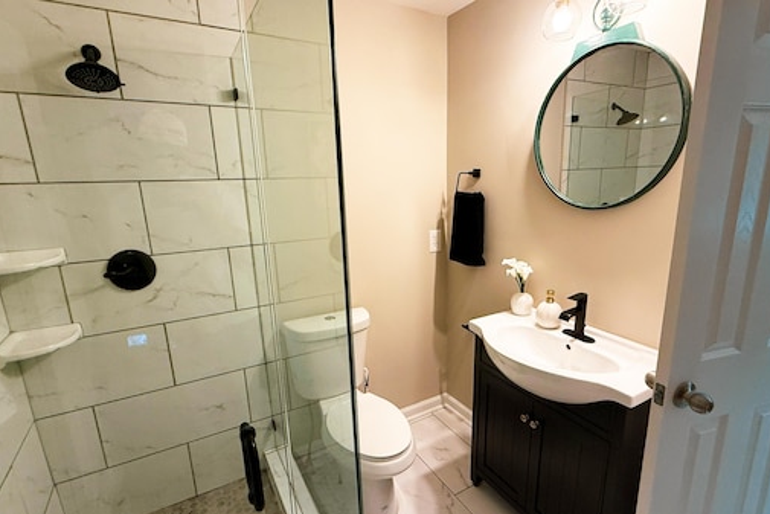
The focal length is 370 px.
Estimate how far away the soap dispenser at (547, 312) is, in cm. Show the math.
Endpoints: (549, 289), (549, 329)
Physical span ≈ 17.2 cm
Span in the image = 329 - 289 = 40 px
Distance from the camera = focal length * physical span / span in the image = 370 * 17.2 / 40 = 159.1 cm
